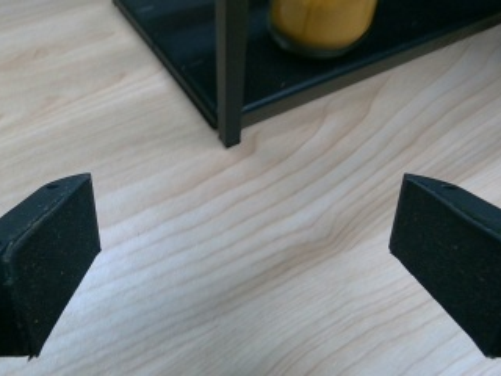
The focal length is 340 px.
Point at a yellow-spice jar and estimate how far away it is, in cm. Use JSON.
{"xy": [318, 27], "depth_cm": 19.7}
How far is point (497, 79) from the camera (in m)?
0.229
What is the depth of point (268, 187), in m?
0.178
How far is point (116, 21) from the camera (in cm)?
28.2
